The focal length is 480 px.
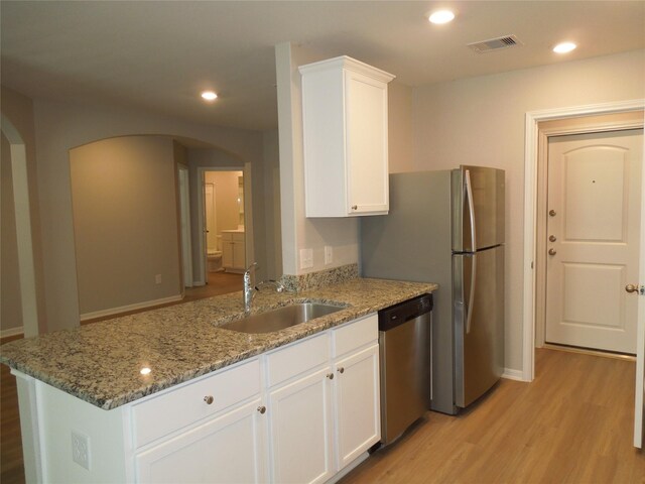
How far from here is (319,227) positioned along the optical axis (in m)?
3.12

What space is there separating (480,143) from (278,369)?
264 centimetres

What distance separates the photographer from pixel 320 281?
3135mm

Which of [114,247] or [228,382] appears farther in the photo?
[114,247]

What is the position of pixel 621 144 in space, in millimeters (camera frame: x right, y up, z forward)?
(2500, 814, 4012)

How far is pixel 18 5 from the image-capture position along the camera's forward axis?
2271 millimetres

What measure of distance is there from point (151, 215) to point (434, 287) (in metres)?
4.77

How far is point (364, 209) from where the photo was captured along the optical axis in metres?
2.93

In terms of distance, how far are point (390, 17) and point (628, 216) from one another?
287 centimetres

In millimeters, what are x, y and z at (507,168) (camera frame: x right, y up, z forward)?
(1429, 565, 3705)

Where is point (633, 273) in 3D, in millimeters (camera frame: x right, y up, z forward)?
(2634, -269, 4062)

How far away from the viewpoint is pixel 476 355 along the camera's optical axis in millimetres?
3250

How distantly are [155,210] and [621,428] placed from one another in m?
5.83

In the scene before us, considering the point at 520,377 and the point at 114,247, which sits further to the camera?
the point at 114,247

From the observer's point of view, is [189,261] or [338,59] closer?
[338,59]

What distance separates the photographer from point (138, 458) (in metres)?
1.50

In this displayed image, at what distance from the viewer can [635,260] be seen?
404 cm

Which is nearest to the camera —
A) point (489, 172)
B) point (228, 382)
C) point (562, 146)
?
point (228, 382)

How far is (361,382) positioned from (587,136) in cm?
312

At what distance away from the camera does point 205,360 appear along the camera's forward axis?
5.62 ft

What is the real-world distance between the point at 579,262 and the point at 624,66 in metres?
1.77

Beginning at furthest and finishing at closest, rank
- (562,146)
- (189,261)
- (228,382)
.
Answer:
(189,261) → (562,146) → (228,382)

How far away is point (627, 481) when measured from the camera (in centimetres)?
240
